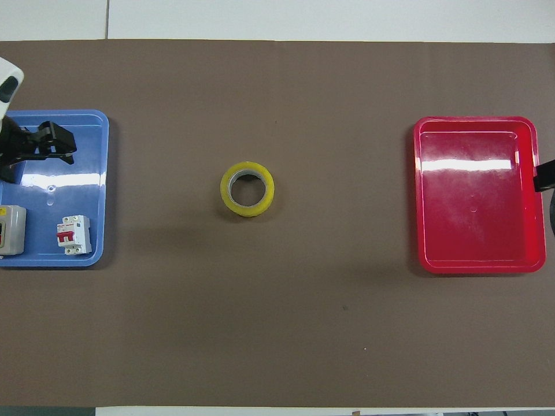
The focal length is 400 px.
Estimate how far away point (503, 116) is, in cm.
87.3
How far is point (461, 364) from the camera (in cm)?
81.6
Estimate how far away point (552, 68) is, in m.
0.886
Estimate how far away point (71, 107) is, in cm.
87.8
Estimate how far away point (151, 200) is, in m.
0.859
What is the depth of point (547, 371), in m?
0.813
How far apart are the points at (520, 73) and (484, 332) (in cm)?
57.5
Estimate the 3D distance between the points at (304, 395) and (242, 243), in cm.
33.8
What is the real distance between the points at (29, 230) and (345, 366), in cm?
72.7
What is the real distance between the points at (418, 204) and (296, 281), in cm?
30.5
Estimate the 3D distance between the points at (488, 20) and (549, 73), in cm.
18.2
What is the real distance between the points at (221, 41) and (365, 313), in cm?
67.8
